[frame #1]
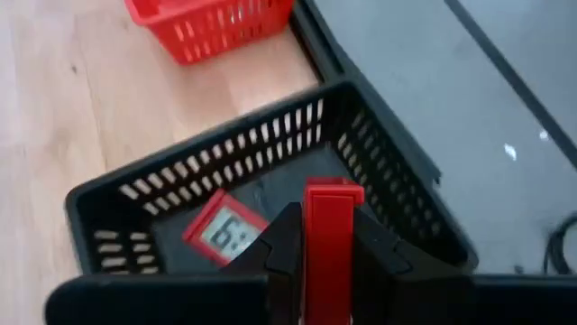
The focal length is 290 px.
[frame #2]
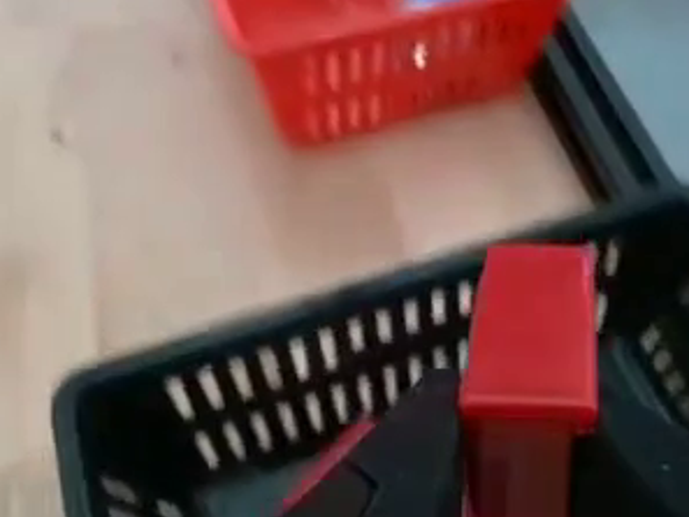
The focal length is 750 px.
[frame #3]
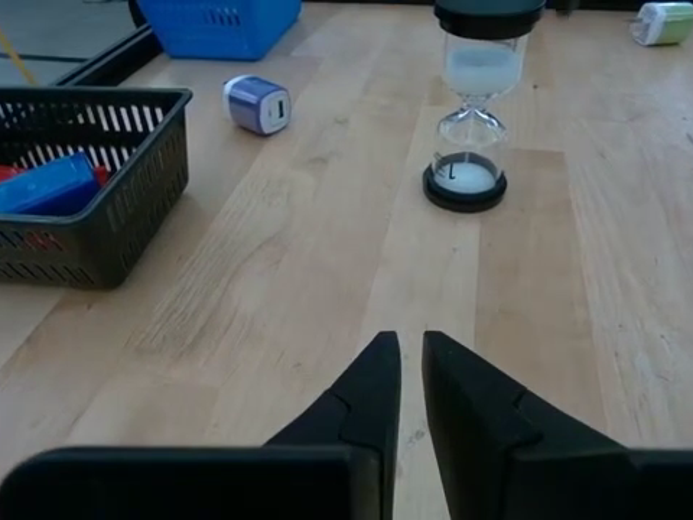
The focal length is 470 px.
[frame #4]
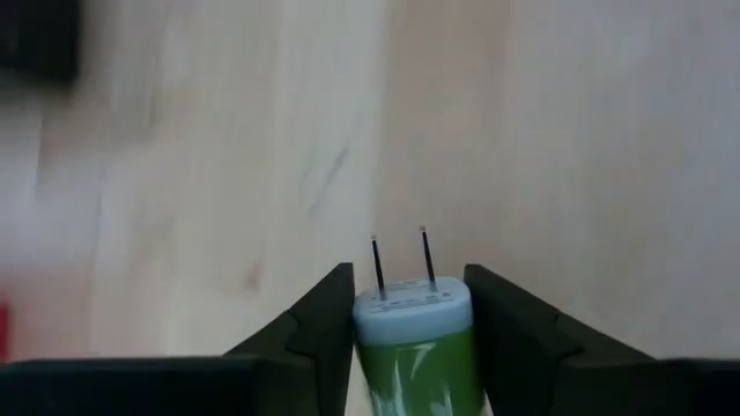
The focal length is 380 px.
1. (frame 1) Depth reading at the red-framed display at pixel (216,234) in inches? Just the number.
6.3
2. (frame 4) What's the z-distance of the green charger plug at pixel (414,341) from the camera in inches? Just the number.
3.1
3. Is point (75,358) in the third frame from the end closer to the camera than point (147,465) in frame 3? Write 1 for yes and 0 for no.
0
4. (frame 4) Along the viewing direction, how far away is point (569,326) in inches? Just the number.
2.7
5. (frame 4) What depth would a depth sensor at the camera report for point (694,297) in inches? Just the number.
4.4
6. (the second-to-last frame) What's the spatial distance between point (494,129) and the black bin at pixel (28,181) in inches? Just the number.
9.2
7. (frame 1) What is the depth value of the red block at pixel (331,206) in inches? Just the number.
3.1
